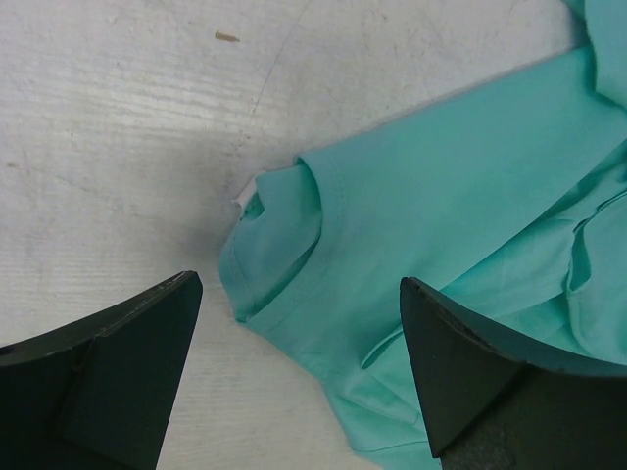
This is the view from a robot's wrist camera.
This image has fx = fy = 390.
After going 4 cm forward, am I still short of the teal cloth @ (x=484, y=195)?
Yes
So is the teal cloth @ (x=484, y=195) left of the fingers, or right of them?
Right
